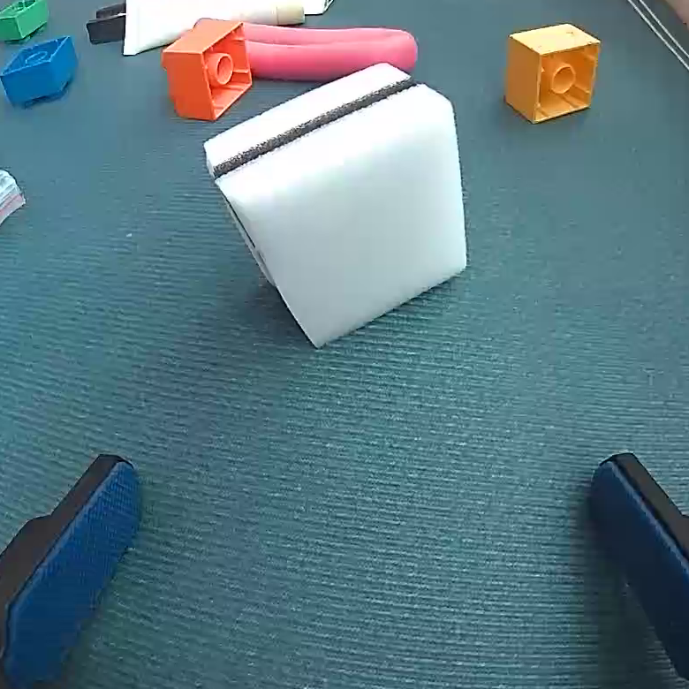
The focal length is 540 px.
The white foam sponge block measures 4.9 centimeters across.
The distance between the camera and the white foam sponge block comes out to 10.9 centimeters.
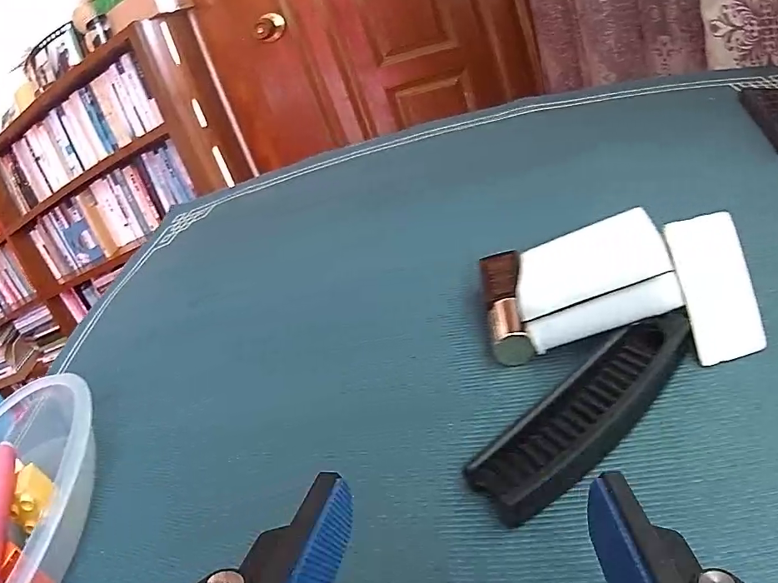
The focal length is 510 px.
The black ridged plastic comb measures 3.0 centimeters across.
The distance between the camera and the teal table mat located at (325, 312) comes out to 28.6 centimeters.
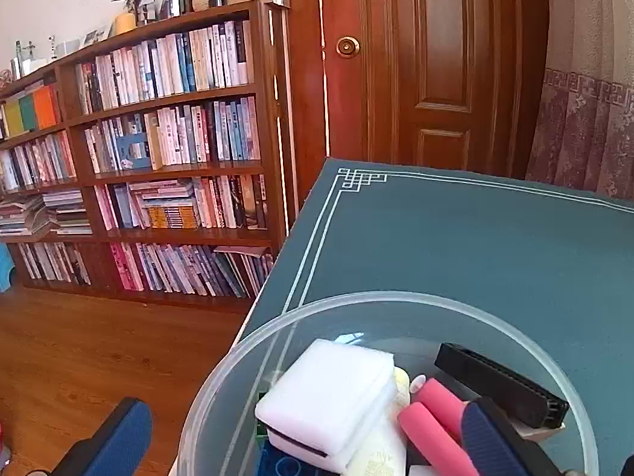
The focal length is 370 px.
The distance between the camera and the black comb comes out to 17.5 centimeters.
